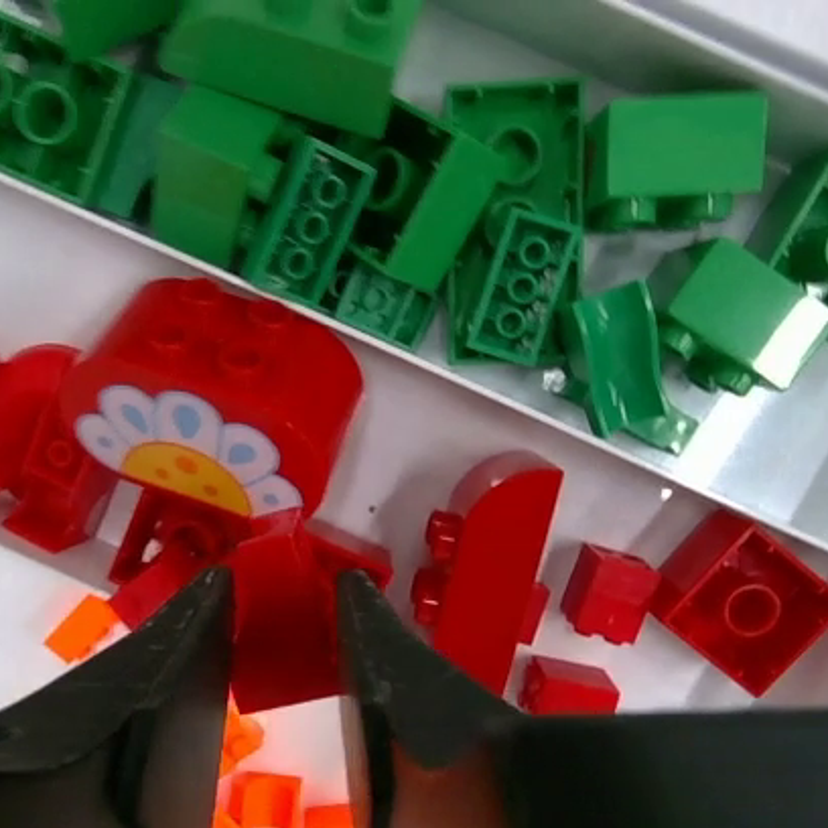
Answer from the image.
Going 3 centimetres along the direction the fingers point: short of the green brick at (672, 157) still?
yes

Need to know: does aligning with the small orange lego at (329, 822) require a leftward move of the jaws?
no

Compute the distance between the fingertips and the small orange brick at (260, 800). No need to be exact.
10 centimetres away.

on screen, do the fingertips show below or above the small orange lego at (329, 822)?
In the picture, the fingertips are above the small orange lego at (329, 822).

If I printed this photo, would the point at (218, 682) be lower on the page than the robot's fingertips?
Yes.

